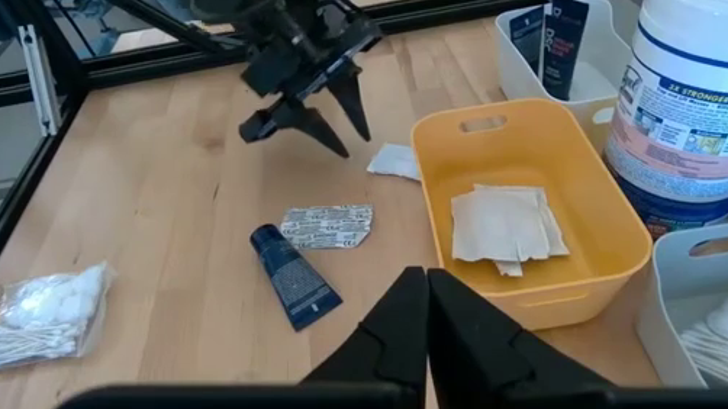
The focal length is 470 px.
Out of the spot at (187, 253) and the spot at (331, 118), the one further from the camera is the spot at (331, 118).
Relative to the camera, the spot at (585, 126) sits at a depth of 43.2 cm.
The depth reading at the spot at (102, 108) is 69.9 cm.
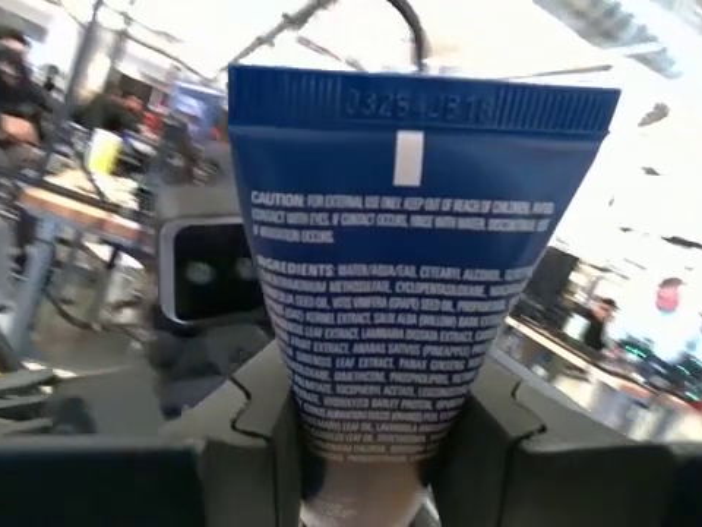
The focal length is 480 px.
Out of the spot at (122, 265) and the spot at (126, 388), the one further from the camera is the spot at (122, 265).
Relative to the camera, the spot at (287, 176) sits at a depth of 5.3 cm.
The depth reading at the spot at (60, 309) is 222.2 cm.
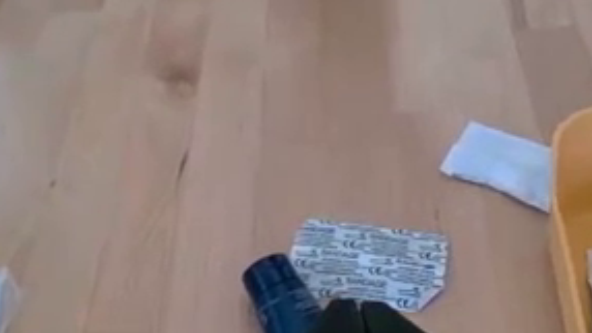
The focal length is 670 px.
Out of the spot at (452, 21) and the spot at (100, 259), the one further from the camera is the spot at (452, 21).
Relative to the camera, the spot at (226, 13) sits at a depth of 55.9 cm.
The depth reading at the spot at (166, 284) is 39.3 cm.
